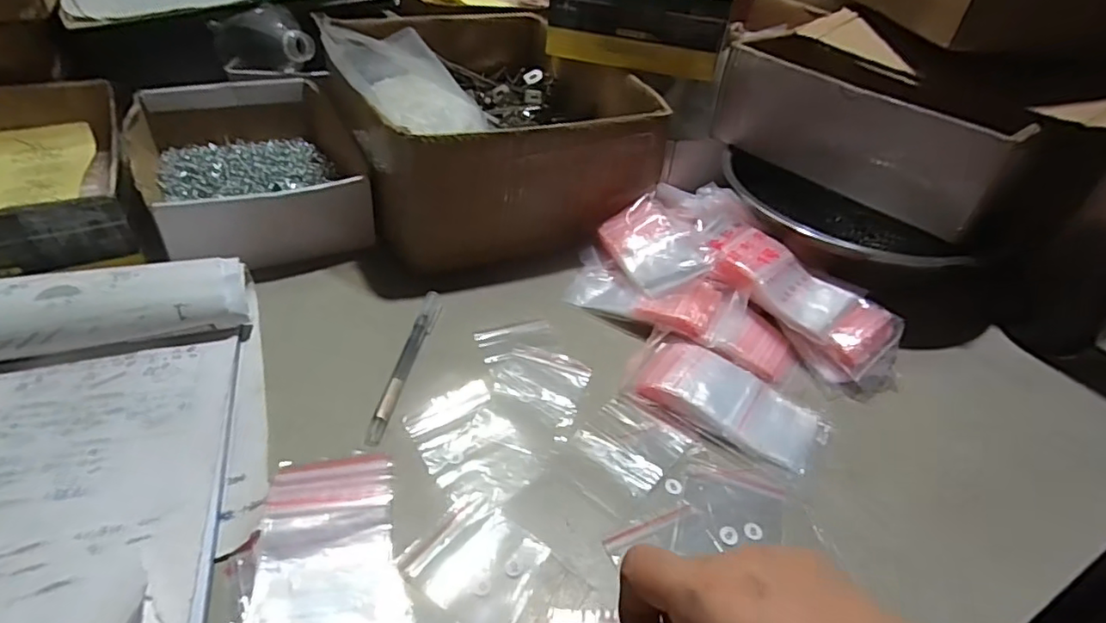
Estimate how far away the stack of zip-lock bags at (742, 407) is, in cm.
39.8
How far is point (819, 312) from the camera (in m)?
0.44
